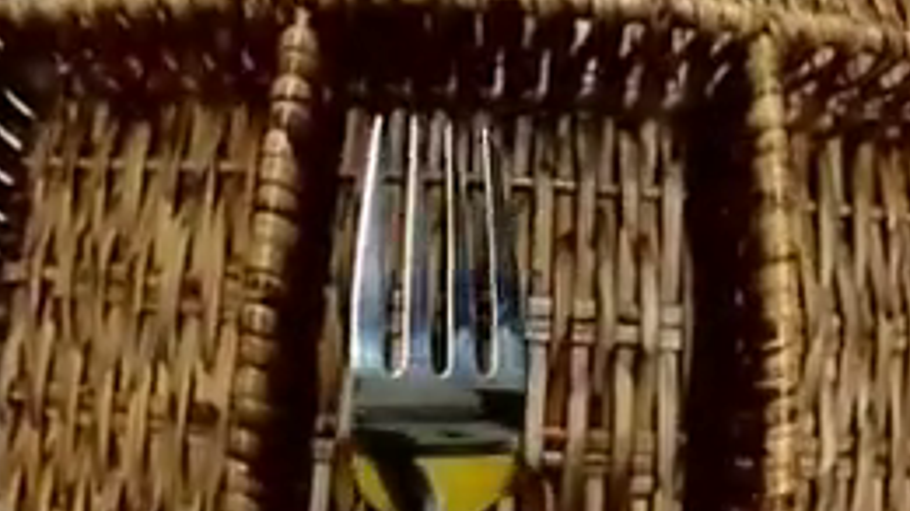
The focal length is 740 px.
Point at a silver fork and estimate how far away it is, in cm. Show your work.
Position in the image: (435, 383)
Edges: (351, 348), (523, 348)
Apparent size = 523 - 351 = 172 px
True size: about 2.7 cm
Distance = focal length * true size / apparent size = 740 * 2.7 / 172 = 11.6 cm
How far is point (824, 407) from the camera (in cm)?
14.1
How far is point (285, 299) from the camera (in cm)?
11.9
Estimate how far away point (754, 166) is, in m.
0.118
